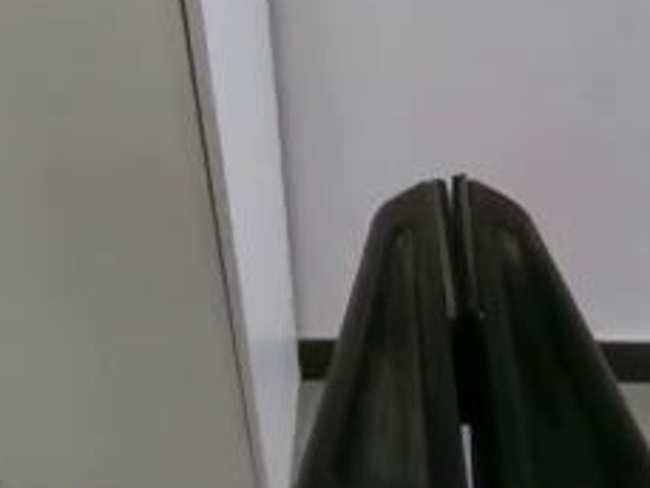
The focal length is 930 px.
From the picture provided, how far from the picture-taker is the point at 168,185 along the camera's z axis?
0.68m

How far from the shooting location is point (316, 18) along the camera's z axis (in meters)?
0.92

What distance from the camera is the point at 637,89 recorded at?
0.94 metres

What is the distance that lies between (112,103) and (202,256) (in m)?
0.14

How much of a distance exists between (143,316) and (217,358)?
0.244 ft

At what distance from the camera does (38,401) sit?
2.857 ft

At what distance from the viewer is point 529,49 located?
928 millimetres

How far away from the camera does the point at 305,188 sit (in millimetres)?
1076

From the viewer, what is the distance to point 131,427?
888 mm

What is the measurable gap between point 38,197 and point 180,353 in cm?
19.0

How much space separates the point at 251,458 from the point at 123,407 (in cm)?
13.2

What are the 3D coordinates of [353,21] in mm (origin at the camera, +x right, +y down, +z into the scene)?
(27, -218, 918)

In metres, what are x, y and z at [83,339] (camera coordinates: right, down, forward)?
(-0.204, 0.081, 0.803)

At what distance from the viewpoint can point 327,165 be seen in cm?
104.9

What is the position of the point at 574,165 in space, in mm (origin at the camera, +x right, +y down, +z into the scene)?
(275, -86, 1021)

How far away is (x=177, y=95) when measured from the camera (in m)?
0.62
